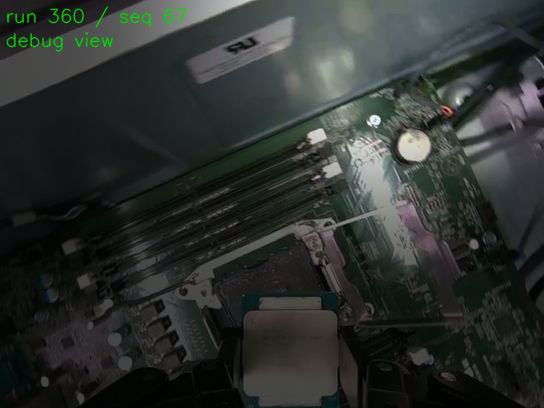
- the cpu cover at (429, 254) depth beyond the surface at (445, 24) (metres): 0.056
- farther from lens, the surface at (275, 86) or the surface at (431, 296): surface at (431, 296)
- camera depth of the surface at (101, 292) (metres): 0.183
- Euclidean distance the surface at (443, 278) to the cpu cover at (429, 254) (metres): 0.017
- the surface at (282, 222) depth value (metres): 0.201
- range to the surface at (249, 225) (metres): 0.199
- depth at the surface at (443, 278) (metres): 0.203
